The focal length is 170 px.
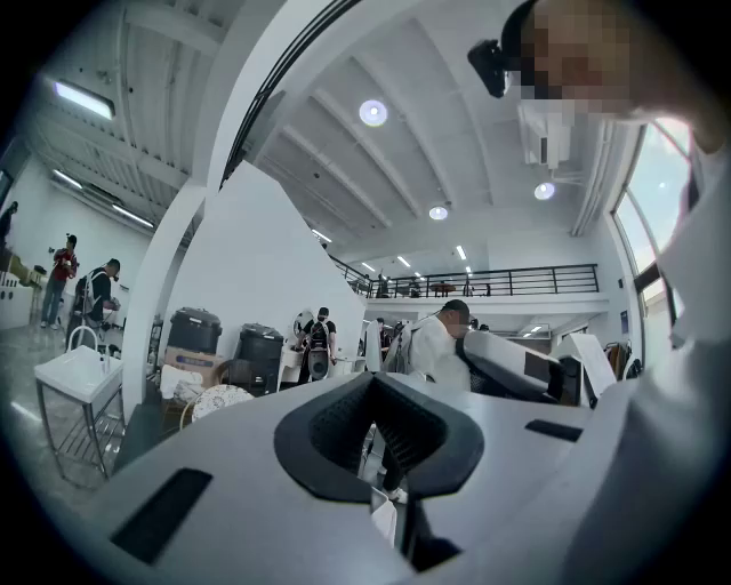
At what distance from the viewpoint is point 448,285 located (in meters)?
5.696

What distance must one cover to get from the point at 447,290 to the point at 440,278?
3.285ft

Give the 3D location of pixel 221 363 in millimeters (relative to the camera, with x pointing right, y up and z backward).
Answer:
(-1527, -767, -1386)

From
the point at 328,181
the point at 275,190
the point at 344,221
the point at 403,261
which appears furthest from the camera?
the point at 403,261

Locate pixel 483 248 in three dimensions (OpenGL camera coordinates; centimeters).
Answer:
(468.0, 169.3, -615.8)

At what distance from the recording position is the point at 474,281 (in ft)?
17.648

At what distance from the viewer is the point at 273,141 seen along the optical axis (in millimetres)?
3660

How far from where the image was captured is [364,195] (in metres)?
6.034

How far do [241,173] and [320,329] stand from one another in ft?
9.918

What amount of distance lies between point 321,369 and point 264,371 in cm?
94.8

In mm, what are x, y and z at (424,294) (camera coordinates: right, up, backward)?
(2148, -158, -6449)

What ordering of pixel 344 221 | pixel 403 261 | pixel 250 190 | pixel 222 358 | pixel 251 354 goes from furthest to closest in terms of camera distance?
pixel 403 261
pixel 344 221
pixel 250 190
pixel 251 354
pixel 222 358

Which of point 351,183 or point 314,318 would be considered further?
point 351,183

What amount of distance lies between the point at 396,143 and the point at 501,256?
481.8 centimetres

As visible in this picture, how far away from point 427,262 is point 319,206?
563.4 centimetres

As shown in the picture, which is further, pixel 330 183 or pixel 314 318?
pixel 330 183

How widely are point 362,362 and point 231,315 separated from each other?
2886 millimetres

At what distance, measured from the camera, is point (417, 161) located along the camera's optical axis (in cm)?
439.6

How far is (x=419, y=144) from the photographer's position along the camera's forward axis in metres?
3.708

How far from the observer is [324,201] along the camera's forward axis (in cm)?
640.4

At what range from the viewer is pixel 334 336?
9.004 feet

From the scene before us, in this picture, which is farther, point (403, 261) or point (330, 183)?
point (403, 261)

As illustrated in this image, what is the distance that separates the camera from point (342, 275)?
4.007m
